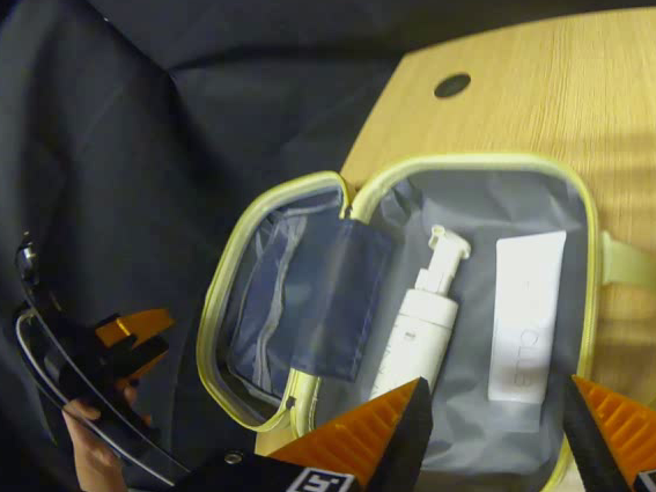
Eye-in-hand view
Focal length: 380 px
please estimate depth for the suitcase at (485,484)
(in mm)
200 mm

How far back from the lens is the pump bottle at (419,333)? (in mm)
260 mm

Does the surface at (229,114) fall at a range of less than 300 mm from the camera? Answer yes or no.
No

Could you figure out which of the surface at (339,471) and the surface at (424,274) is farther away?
The surface at (424,274)

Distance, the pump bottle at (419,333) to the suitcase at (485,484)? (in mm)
142 mm

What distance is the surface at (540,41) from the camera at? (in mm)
359 mm

